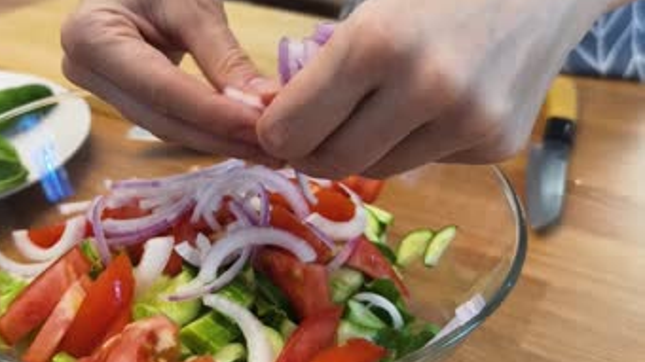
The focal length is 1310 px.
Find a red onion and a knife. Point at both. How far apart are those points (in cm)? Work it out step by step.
Red onion: pixel (57, 249), depth ≈ 61.2 cm
Knife: pixel (551, 156), depth ≈ 68.6 cm
Difference across the image ≈ 25.3 cm
Depth difference = 68.6 − 61.2 = 7.4 cm
Straight-line distance = √(difference across the image² + depth difference²) = √(25.3² + 7.4²) = 26.4 cm
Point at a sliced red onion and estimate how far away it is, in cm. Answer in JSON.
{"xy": [234, 247], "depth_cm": 57.6}
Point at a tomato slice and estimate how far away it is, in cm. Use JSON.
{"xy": [101, 307], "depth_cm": 55.1}
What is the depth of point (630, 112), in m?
0.78
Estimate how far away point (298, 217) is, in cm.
59.8
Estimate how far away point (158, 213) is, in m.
0.60
